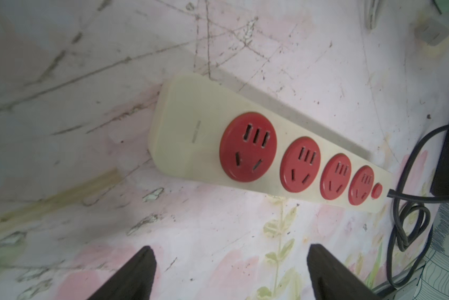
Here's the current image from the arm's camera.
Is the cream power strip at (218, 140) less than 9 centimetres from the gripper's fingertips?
yes
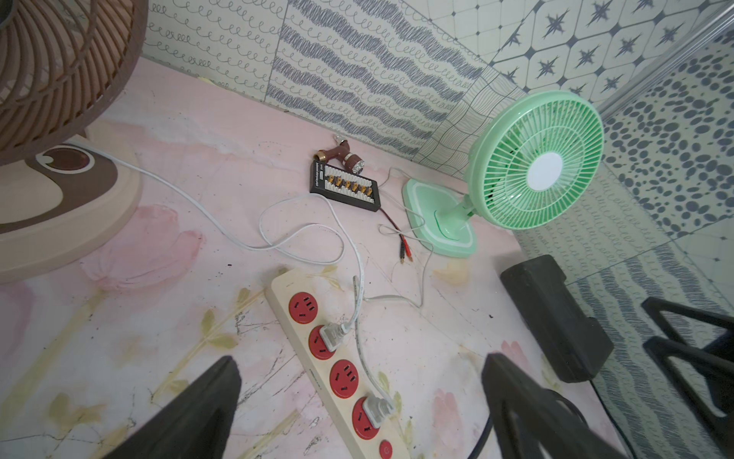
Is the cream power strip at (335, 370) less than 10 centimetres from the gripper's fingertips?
no
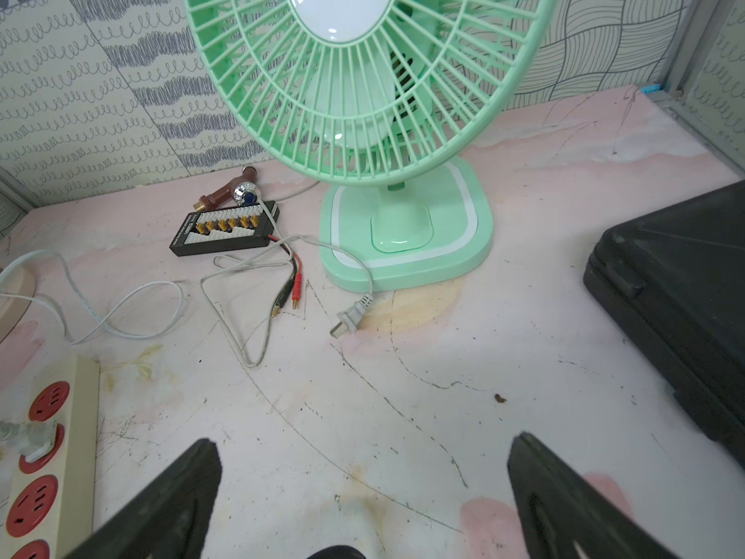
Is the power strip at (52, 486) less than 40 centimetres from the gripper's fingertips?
yes
